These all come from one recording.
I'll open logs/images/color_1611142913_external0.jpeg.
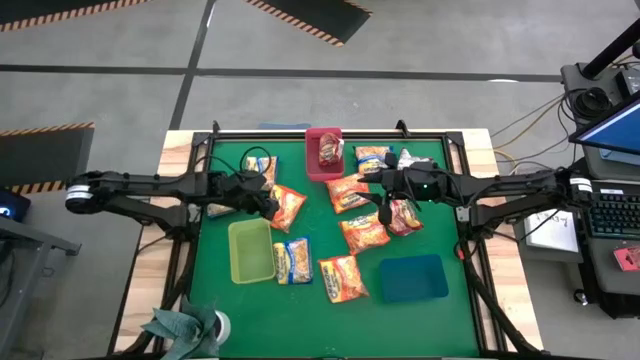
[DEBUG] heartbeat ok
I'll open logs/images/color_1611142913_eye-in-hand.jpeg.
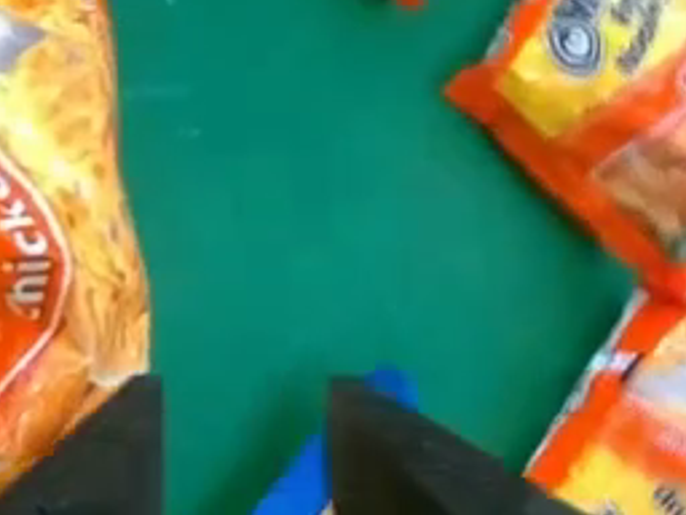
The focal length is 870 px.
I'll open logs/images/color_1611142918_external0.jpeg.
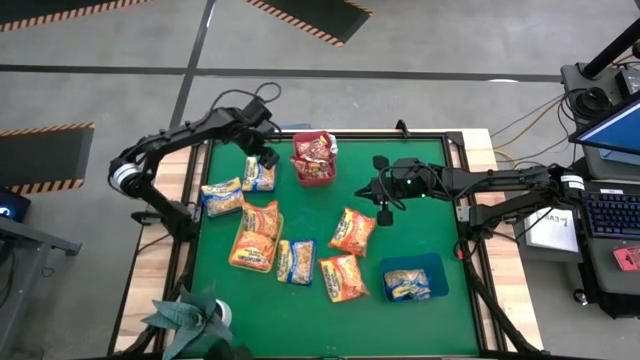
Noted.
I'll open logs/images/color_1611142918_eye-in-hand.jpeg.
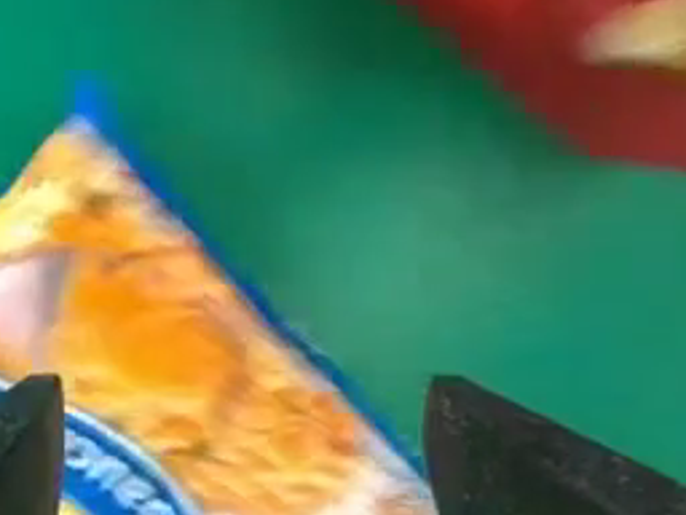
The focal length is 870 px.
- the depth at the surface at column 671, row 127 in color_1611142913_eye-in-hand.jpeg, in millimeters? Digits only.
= 329
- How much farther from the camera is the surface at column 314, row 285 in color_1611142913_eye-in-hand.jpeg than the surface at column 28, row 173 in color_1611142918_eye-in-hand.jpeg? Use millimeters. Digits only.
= 92
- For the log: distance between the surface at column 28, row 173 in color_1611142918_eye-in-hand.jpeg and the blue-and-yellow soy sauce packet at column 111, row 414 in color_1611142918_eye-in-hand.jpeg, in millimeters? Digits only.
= 53
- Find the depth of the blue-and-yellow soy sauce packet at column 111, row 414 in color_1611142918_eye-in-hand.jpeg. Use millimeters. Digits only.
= 175
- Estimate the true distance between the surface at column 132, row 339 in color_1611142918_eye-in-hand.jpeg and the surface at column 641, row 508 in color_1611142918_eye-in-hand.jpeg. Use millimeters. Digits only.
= 120
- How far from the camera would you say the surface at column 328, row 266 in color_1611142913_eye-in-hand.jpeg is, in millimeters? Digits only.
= 270
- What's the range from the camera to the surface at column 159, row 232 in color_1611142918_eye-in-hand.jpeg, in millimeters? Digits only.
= 177
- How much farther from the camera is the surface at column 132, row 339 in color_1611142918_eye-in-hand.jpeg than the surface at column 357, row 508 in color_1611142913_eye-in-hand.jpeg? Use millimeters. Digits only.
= 82
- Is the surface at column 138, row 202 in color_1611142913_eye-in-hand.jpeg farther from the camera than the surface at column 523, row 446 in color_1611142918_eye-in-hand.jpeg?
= yes
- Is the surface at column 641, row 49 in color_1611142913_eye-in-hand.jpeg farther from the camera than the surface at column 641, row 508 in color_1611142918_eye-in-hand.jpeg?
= yes
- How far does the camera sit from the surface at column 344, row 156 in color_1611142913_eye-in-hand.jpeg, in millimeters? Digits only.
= 278
